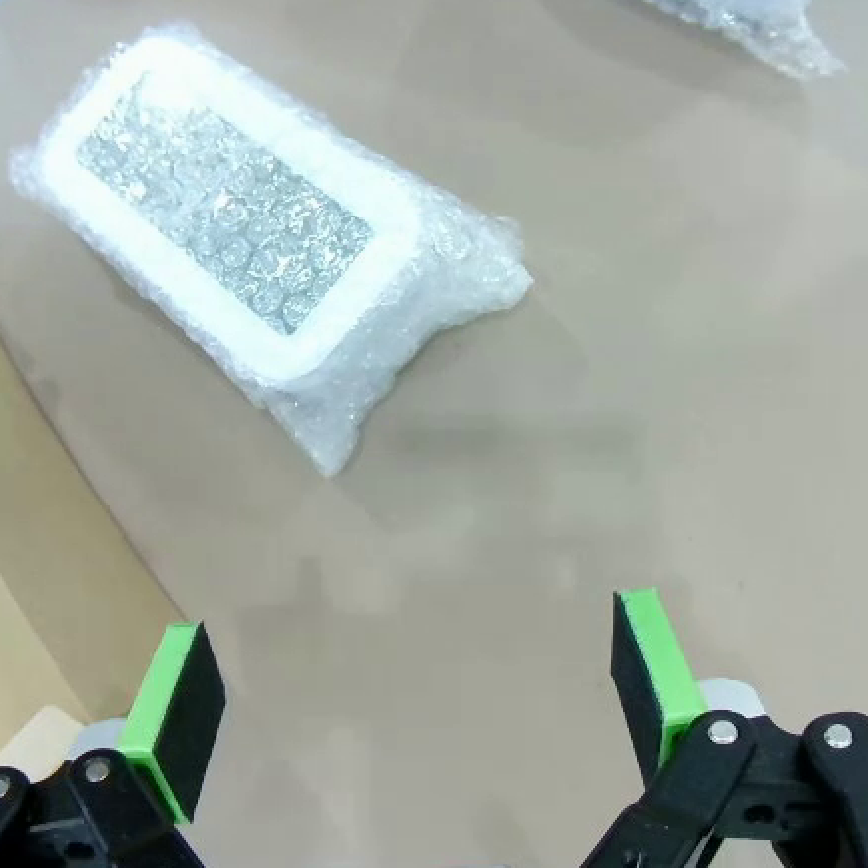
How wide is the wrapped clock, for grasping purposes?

approximately 7.7 centimetres

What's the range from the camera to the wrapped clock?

approximately 21.1 centimetres

